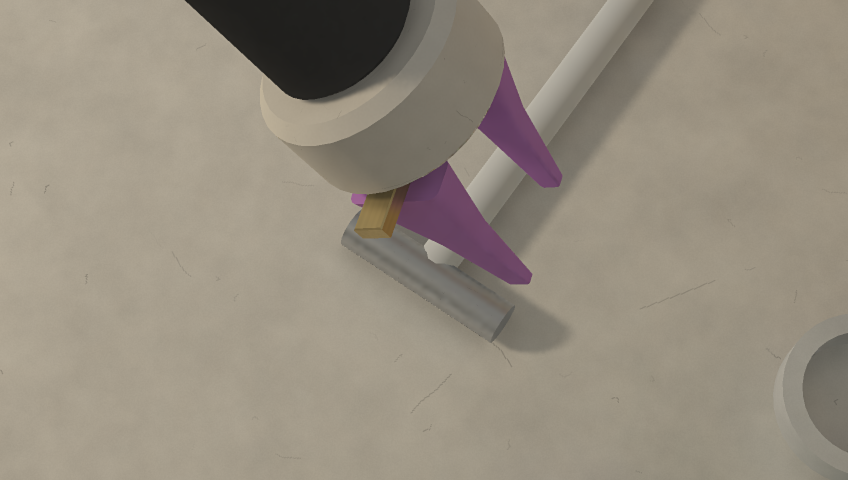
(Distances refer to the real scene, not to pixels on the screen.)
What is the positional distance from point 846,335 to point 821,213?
0.088 metres

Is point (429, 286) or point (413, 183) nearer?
point (413, 183)

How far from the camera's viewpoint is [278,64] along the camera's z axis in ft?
1.380

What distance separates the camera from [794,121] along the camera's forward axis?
0.928m

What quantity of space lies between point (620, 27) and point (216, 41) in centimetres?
26.3

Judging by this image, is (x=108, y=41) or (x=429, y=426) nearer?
(x=429, y=426)

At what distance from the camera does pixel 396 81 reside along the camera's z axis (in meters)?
0.421

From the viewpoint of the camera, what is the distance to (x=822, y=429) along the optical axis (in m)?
0.854

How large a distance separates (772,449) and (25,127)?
1.659 feet

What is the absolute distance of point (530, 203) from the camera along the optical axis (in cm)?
90.7

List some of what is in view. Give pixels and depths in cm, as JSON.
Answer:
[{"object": "hammer", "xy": [498, 184], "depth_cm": 88.4}]

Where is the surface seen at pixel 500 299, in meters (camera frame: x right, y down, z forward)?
(0.046, 0.035, 0.859)

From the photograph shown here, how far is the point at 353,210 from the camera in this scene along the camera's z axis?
0.904 metres

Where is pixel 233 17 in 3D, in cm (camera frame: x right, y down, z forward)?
(-5.3, -6.2, 40.5)

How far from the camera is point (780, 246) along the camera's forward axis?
2.942ft

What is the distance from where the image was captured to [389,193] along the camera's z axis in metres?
0.454

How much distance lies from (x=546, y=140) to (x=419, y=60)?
0.487 meters

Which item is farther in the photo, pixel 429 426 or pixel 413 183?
pixel 429 426
